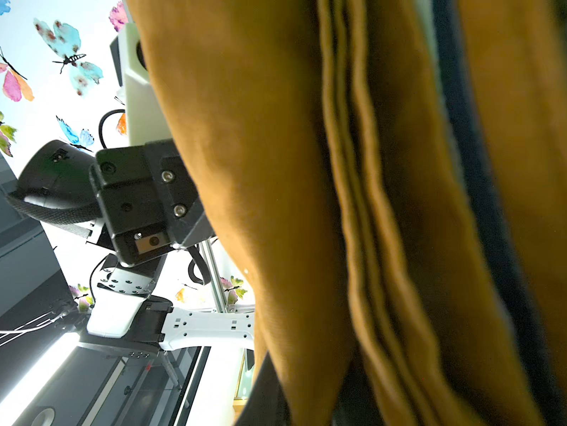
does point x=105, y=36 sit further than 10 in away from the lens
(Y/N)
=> Y.
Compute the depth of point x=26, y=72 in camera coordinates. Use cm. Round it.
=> 63 cm.
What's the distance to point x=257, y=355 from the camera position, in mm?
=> 81 mm.
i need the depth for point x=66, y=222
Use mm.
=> 200 mm.
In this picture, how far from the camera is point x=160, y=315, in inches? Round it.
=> 18 in.
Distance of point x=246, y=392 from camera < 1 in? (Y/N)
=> N.
